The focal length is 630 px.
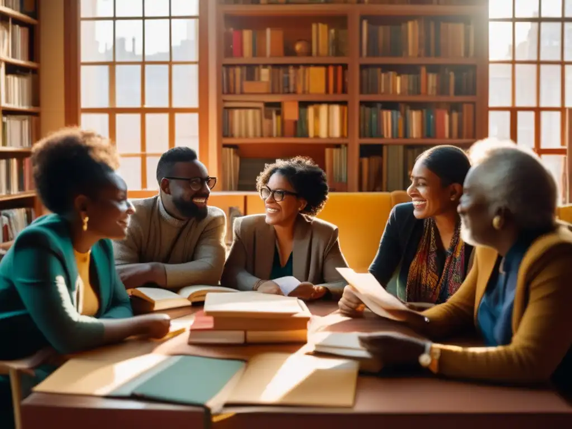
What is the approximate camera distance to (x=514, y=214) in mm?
1356

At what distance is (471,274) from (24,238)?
115cm

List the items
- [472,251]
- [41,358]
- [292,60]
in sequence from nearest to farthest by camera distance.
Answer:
[41,358] → [472,251] → [292,60]

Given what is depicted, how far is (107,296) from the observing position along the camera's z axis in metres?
1.79

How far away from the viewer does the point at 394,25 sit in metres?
5.28

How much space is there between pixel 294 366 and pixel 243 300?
345 millimetres

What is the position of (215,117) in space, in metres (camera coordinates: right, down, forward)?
(-0.58, -0.80, 5.25)

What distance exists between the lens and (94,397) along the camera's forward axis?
120 centimetres

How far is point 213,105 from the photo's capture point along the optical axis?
544 cm

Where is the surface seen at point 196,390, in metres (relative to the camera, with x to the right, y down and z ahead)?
(-0.17, 0.34, 1.22)

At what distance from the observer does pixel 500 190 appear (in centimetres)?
136

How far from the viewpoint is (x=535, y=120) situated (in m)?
5.52

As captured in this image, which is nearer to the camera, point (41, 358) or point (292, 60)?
point (41, 358)

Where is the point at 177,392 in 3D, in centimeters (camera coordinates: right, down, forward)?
(-21, 34, 120)

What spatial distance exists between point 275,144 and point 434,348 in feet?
13.8

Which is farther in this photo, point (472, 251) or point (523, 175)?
point (472, 251)

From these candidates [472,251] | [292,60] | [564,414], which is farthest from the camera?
[292,60]

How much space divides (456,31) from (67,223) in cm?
430

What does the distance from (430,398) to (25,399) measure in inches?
30.6

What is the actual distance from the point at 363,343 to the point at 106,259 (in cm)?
83

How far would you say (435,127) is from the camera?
525cm

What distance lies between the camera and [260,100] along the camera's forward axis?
16.9ft
